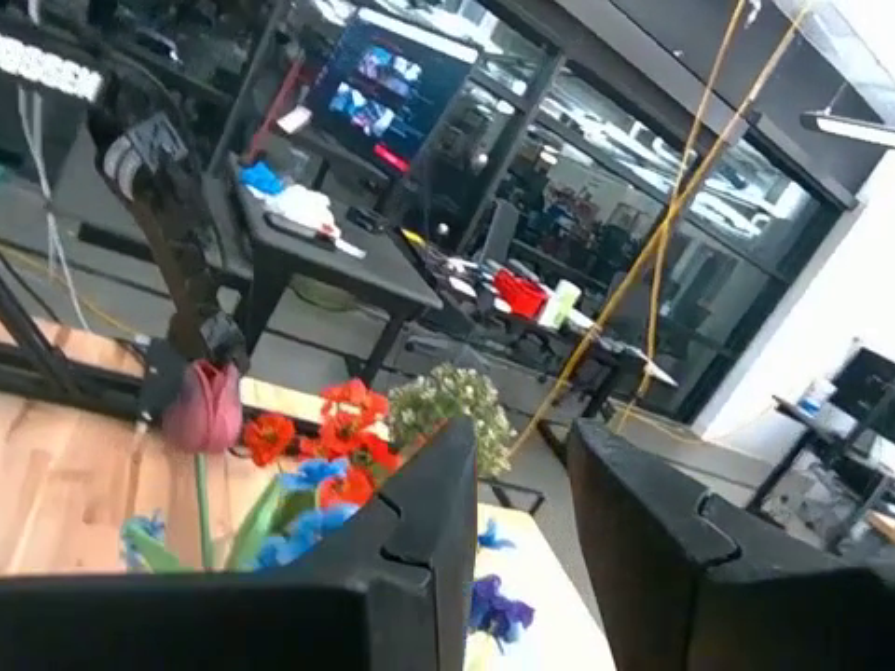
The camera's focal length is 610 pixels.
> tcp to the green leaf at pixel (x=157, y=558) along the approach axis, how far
0.139 m more.
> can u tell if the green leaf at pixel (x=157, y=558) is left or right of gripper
Left.
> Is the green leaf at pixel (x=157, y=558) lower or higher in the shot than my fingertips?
The green leaf at pixel (x=157, y=558) is lower in the shot.
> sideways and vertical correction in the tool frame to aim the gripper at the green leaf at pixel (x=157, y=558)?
Move 0.165 m to the left and 0.148 m down.
